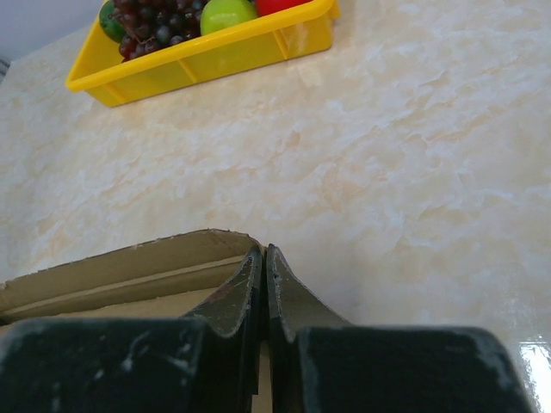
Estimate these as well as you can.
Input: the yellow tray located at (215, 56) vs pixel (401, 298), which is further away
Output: Farther: the yellow tray located at (215, 56)
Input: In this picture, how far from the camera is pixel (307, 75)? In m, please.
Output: Maybe 0.367 m.
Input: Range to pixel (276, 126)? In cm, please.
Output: I'd estimate 35.2 cm.
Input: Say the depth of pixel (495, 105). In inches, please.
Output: It's 10.6 in away.
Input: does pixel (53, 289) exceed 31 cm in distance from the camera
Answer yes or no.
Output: no
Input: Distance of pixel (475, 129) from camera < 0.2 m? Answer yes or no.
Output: no
